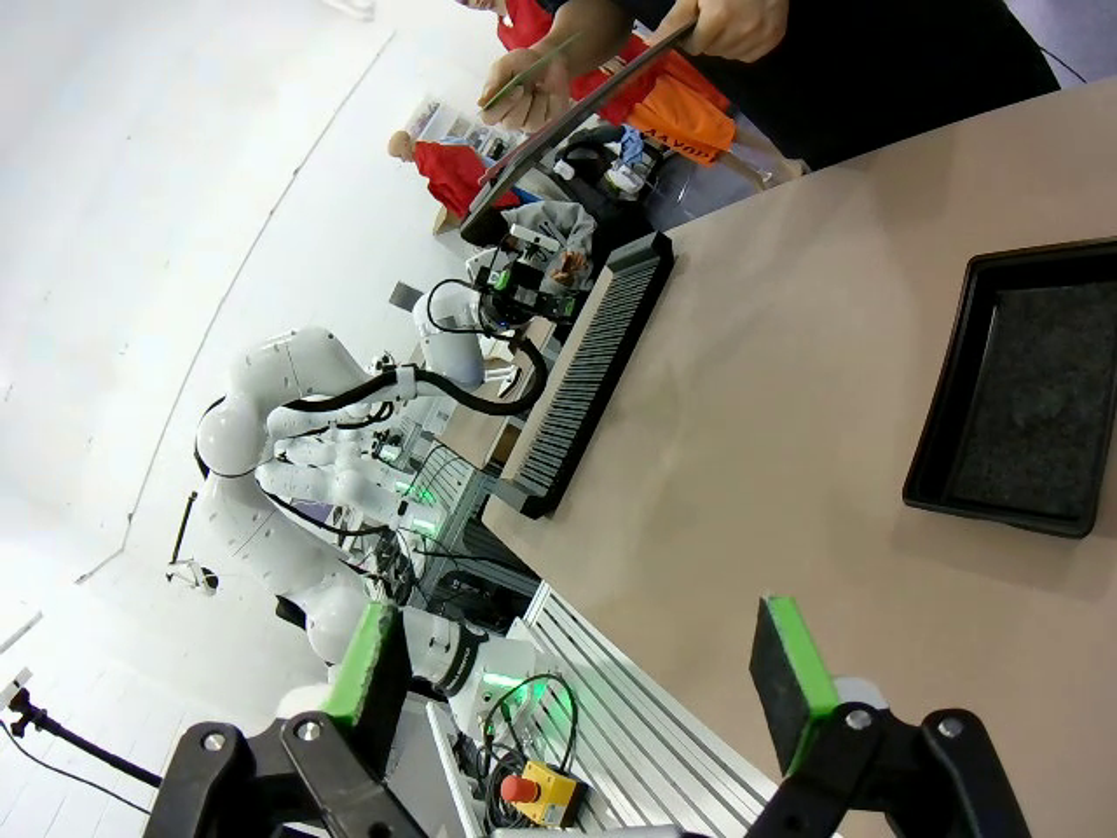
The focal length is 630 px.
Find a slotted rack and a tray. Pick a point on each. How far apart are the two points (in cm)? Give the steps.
Slotted rack: pixel (585, 374), depth ≈ 98.9 cm
Tray: pixel (1021, 393), depth ≈ 31.7 cm
Gap across the image ≈ 25.9 cm
Depth gap = 98.9 - 31.7 = 67.2 cm
Straight-line distance = √(gap across the image² + depth gap²) = √(25.9² + 67.2²) = 72.0 cm
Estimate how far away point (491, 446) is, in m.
2.06
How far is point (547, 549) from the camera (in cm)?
87.1
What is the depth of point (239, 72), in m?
4.35
